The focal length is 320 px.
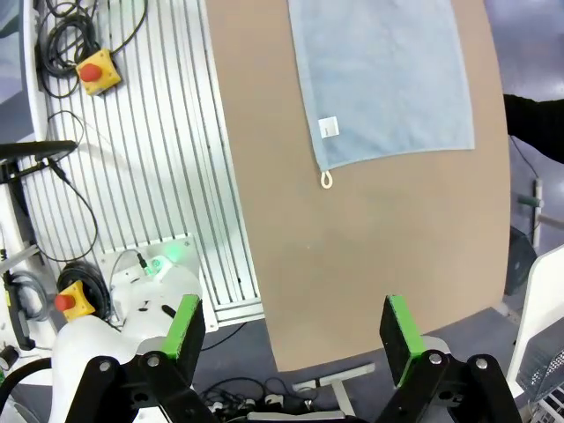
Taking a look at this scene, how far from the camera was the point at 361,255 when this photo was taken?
0.591m

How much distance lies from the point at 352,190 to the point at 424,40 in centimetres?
33.5

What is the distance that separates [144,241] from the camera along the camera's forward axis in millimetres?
673

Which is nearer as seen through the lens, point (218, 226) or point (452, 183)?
point (452, 183)

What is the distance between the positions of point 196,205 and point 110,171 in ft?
0.695

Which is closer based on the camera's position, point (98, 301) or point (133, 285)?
point (133, 285)

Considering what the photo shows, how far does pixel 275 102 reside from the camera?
0.510m

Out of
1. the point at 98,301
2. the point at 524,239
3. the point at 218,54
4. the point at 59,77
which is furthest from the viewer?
the point at 524,239

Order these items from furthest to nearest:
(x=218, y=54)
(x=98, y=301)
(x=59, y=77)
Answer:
(x=98, y=301) → (x=59, y=77) → (x=218, y=54)

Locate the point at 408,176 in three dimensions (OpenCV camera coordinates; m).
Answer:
(0.235, -0.077, 0.568)

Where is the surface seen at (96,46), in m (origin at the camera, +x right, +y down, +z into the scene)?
(-0.412, -0.378, 0.549)

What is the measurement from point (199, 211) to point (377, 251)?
1.235ft

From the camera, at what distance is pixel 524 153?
1.584 metres

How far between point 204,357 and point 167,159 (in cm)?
132.0

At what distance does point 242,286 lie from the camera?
72.3 centimetres

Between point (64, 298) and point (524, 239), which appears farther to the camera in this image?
point (524, 239)

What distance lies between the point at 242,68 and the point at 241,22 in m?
0.085

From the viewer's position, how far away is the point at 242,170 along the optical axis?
1.735ft

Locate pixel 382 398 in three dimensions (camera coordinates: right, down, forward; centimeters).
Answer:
(66.9, 121.8, 184.4)

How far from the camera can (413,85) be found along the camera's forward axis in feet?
1.734

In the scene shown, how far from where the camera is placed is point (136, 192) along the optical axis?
0.648m

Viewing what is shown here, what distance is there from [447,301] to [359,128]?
438 millimetres

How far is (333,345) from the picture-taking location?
63.1 centimetres
